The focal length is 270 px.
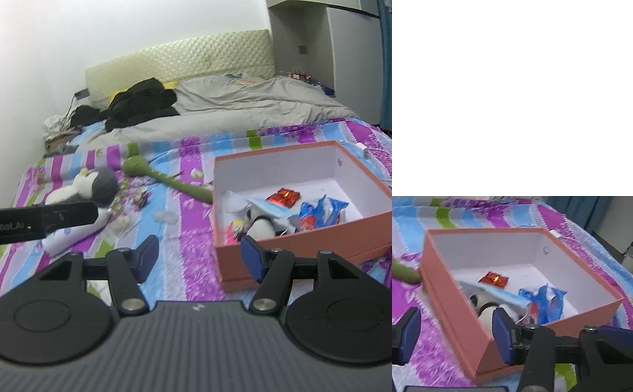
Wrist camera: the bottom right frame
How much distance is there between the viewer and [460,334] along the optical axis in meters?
0.422

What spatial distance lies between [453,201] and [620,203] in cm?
199.2

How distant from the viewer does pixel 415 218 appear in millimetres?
732

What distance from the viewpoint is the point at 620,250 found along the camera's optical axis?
2.447 meters

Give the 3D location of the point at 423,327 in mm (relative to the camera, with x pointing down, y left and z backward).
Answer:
(63, 158, -462)

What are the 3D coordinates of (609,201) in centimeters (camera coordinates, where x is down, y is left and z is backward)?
(-84.9, -98.7, -237.7)

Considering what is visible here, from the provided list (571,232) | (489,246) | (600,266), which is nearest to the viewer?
(489,246)

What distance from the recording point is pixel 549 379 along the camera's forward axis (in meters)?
0.073

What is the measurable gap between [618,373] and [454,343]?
0.395m

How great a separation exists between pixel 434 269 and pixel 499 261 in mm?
238

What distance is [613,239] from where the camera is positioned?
2469 mm

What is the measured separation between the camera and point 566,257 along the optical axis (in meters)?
0.657

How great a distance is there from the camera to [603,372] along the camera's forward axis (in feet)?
0.243

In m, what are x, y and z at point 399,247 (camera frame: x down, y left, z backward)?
(-0.115, 0.285, -0.622)

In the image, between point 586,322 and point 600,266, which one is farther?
point 600,266

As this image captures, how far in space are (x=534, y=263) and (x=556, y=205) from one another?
6.910ft

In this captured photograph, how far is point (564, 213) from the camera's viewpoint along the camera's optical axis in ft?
8.643

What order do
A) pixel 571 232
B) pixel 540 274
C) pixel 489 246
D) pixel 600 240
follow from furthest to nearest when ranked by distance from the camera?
pixel 600 240 → pixel 571 232 → pixel 540 274 → pixel 489 246

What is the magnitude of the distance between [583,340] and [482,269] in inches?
23.22

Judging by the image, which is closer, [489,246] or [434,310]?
[434,310]

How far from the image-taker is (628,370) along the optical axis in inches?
2.93

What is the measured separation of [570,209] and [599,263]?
5.967ft

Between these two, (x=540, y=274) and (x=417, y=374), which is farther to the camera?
(x=540, y=274)
